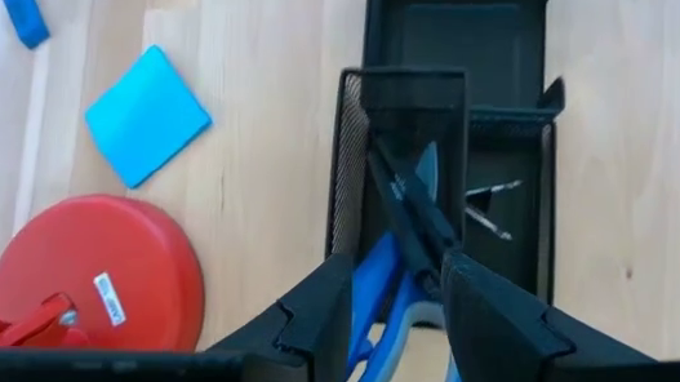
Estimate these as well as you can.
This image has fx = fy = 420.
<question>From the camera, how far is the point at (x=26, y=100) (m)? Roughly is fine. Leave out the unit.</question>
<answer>0.34</answer>
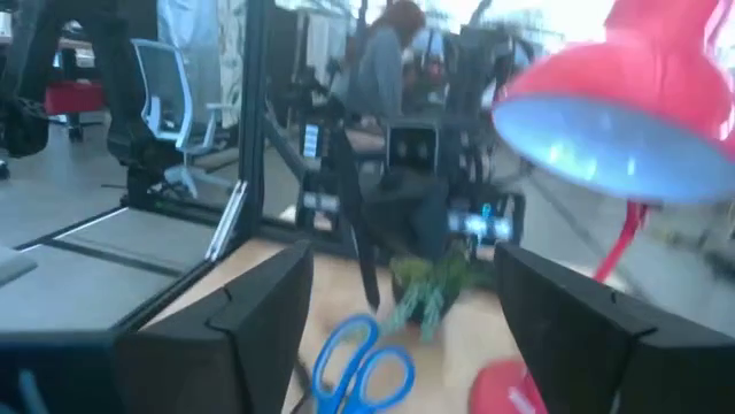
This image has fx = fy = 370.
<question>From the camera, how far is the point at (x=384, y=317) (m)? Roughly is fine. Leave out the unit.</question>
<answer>0.55</answer>
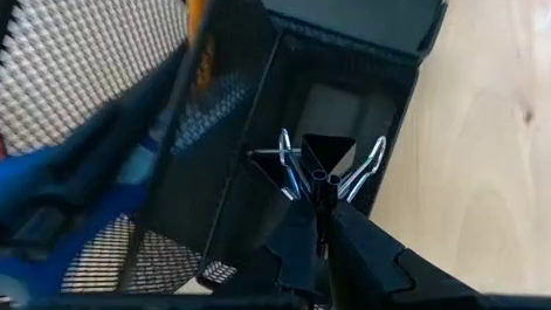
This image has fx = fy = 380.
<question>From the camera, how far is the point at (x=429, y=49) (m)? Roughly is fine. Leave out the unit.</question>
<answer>0.16</answer>
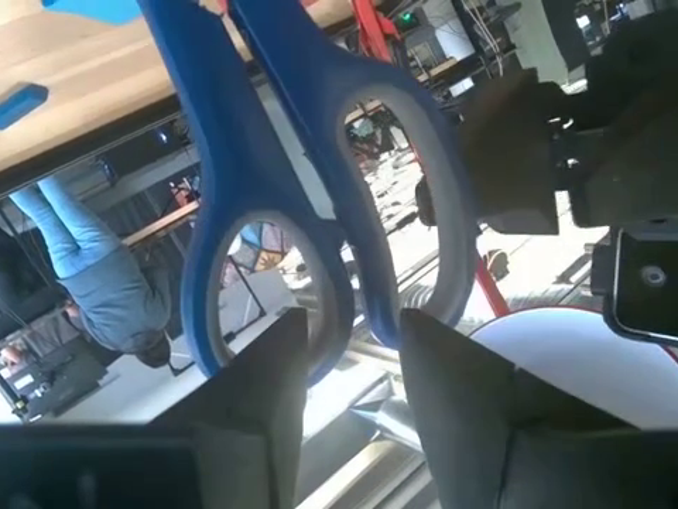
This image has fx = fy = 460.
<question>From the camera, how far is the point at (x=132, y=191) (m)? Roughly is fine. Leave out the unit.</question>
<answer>2.82</answer>
